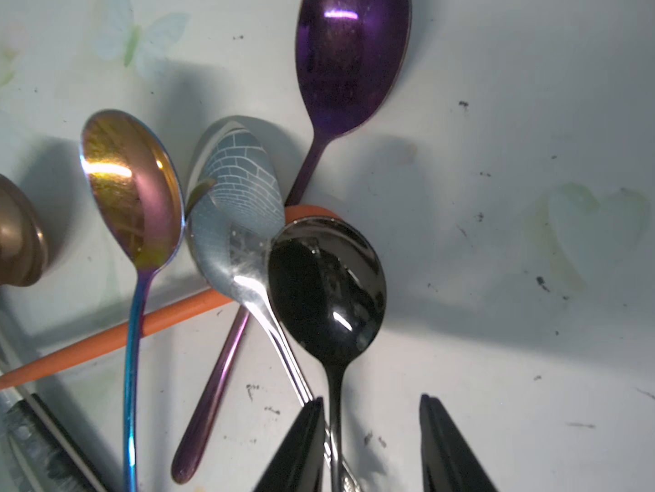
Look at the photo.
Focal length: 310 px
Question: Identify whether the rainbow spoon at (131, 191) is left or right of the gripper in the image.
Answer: Left

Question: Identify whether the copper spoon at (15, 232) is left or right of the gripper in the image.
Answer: Left

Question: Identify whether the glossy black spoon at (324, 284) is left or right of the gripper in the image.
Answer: Left

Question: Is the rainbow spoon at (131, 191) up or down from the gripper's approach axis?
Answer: Up

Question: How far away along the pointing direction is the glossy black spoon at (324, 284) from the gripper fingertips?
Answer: 1.6 cm

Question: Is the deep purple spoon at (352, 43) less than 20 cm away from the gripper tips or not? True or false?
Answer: True

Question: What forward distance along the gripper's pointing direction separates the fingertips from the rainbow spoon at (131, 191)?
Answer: 4.2 cm

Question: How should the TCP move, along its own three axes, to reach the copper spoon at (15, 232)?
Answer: Left: 14.3 cm, up: 3.1 cm, forward: 4.9 cm

